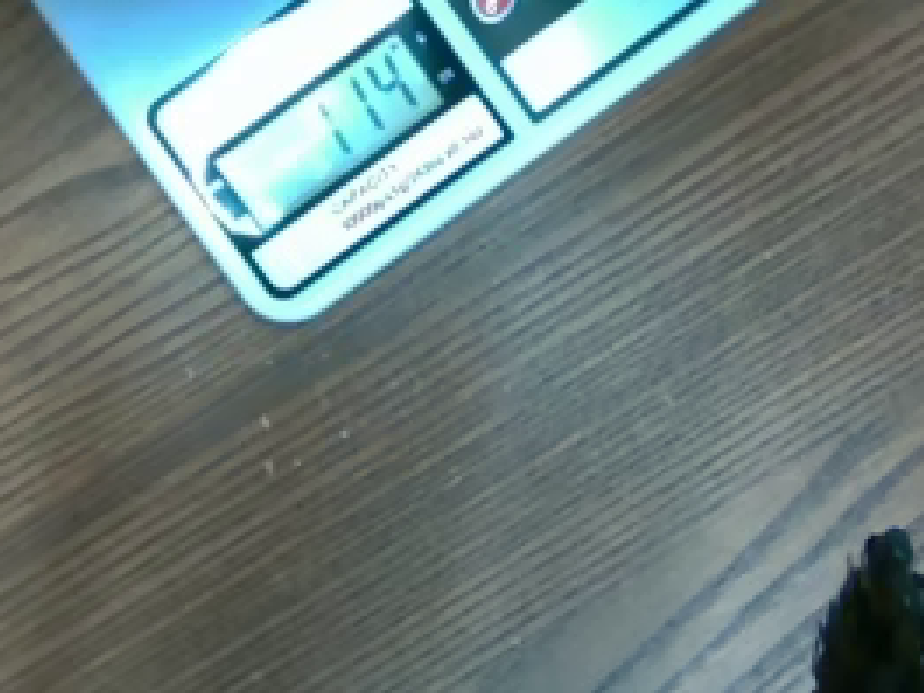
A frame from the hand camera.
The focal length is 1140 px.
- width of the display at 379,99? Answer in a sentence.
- The span of the display at 379,99 from edge to edge is 2.1 centimetres.
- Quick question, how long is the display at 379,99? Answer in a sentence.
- The actual length of the display at 379,99 is close to 5.2 centimetres.
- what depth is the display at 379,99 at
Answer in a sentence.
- From the viewpoint of this photo, the display at 379,99 is 26.8 centimetres away.
